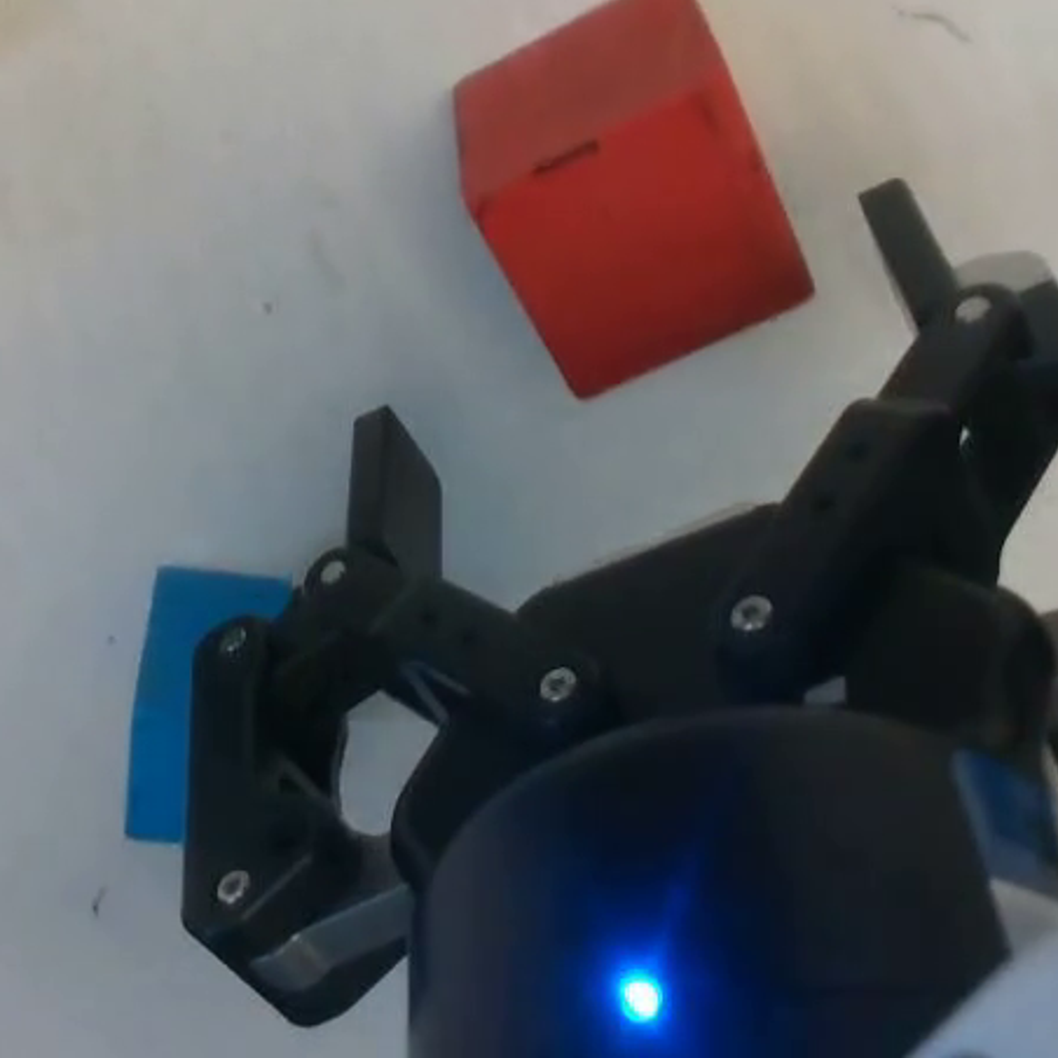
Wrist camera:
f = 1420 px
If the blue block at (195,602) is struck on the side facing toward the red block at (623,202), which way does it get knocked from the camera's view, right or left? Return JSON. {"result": "left"}
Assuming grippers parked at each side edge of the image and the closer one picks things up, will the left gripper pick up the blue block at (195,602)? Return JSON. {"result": "yes"}
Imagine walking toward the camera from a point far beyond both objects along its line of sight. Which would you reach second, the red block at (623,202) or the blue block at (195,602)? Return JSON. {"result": "the red block"}
